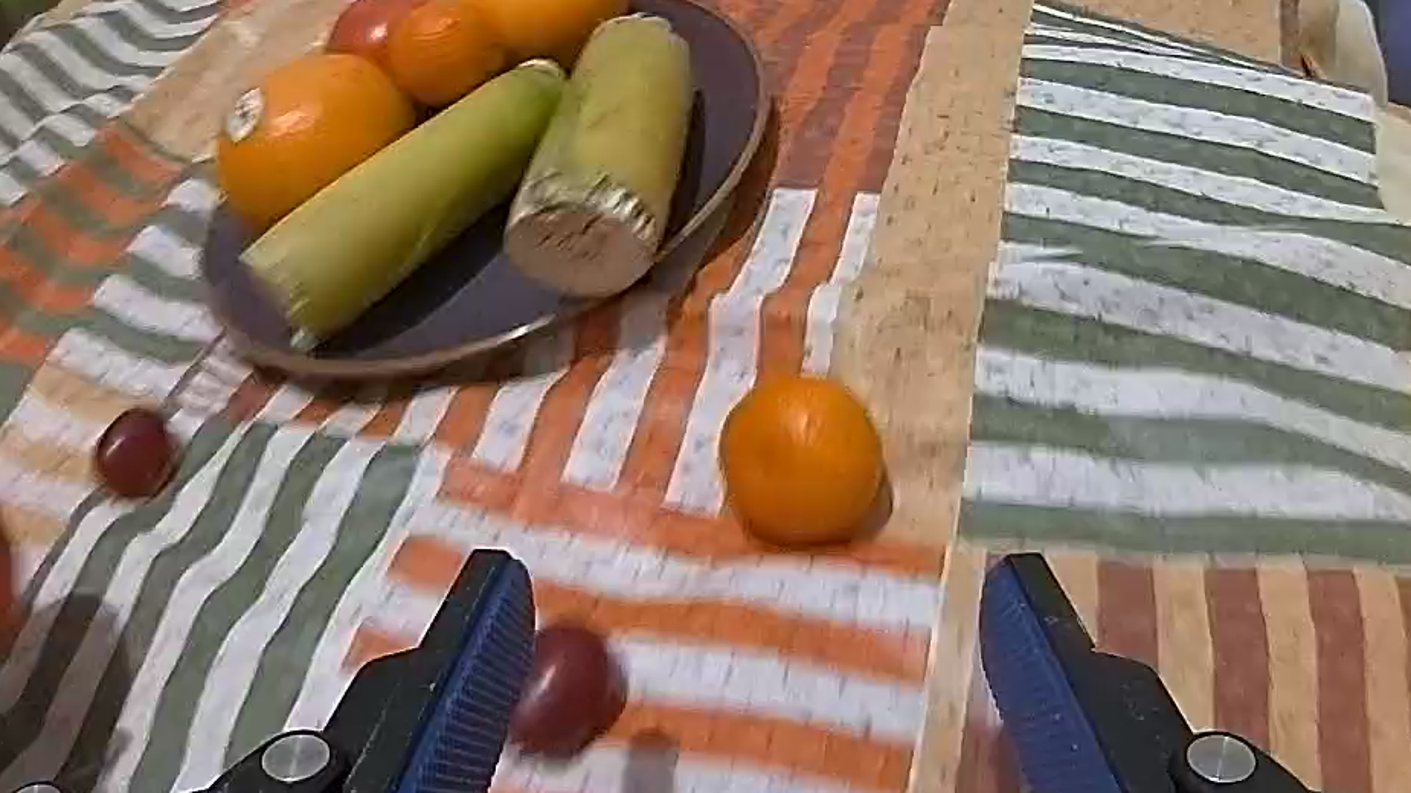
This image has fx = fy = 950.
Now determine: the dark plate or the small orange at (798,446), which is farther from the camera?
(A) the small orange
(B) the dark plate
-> (B)
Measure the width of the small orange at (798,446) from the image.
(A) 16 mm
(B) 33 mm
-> (B)
